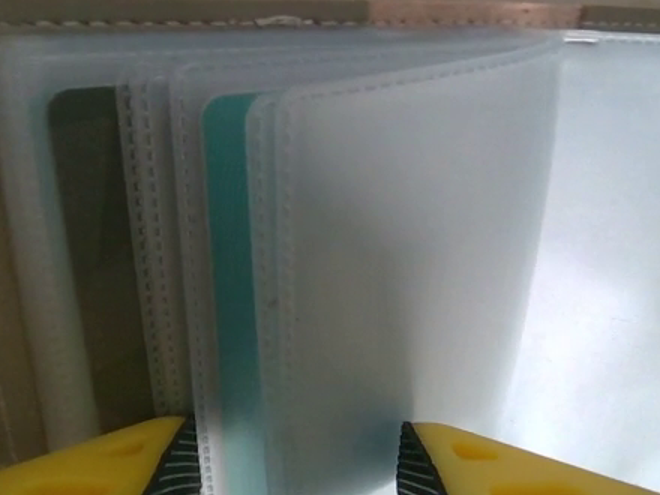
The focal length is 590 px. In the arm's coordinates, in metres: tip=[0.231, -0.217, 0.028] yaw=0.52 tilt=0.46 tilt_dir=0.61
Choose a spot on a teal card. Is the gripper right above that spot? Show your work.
Teal card: at (228, 320)
Going straight down, the gripper lands at: (301, 448)
Gap right in the image ~ -0.010 m
Gap up in the image ~ 0.025 m
Image right, in the arm's axes = (cos(yaw), sin(yaw)) = (cos(0.52), sin(0.52)) = (0.868, 0.497)
Image up, in the arm's axes = (-sin(yaw), cos(yaw)) = (-0.497, 0.868)
Move = gap right * image right + gap up * image up = -0.010 * (0.868, 0.497) + 0.025 * (-0.497, 0.868) = (-0.021, 0.017) m
Target = tip + move = (0.231, -0.217) + (-0.021, 0.017) = (0.210, -0.200) m
Distance to move = sqrt((-0.021)**2 + 0.017**2) = 0.027 m
Lined up (within 0.02 m)? 0.027 >= 0.02, so no
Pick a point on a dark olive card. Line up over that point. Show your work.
Dark olive card: at (98, 275)
Going straight down, the gripper lands at: (301, 448)
Gap right in the image ~ -0.025 m
Gap up in the image ~ 0.031 m
Image right, in the arm's axes = (cos(yaw), sin(yaw)) = (cos(0.52), sin(0.52)) = (0.868, 0.497)
Image up, in the arm's axes = (-sin(yaw), cos(yaw)) = (-0.497, 0.868)
Move = gap right * image right + gap up * image up = -0.025 * (0.868, 0.497) + 0.031 * (-0.497, 0.868) = (-0.037, 0.014) m
Target = tip + move = (0.231, -0.217) + (-0.037, 0.014) = (0.194, -0.203) m
Distance to move = sqrt((-0.037)**2 + 0.014**2) = 0.040 m
Lined up to begin with (within 0.02 m)? 0.040 >= 0.02, so no
